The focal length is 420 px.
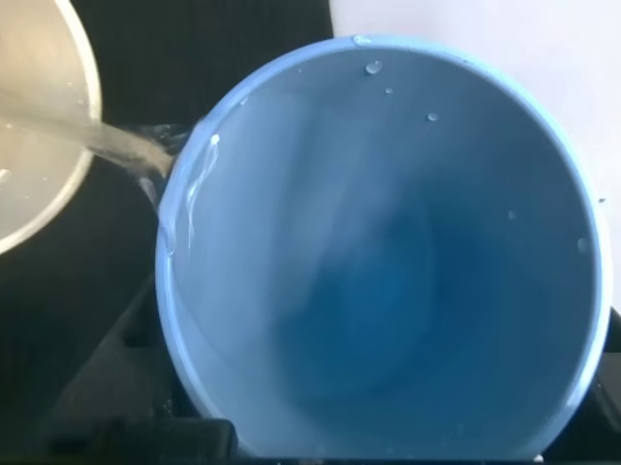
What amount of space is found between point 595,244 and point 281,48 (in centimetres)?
26.9

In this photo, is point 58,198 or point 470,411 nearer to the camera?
point 470,411

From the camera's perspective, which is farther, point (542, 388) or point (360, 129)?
point (360, 129)

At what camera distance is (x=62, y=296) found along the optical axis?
216mm

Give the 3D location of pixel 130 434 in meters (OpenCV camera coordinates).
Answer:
(-0.027, 0.031, 0.064)

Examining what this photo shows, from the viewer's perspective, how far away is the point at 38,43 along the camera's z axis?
111 millimetres

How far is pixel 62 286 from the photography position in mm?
215

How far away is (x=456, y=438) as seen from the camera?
0.082m

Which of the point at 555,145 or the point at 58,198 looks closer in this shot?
the point at 555,145

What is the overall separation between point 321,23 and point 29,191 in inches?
10.71

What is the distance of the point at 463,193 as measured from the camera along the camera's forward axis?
10.3 centimetres

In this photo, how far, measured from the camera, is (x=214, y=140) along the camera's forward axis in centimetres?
7.7

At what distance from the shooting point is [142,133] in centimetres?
22.9

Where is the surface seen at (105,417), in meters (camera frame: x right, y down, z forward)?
(-0.032, 0.029, 0.067)

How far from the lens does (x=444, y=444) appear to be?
8.1 centimetres

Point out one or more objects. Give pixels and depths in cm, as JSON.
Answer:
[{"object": "periwinkle-blue tumbler", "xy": [384, 246], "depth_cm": 11.9}]

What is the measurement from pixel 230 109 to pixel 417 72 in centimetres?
3.7

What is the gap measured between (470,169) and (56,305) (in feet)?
0.681
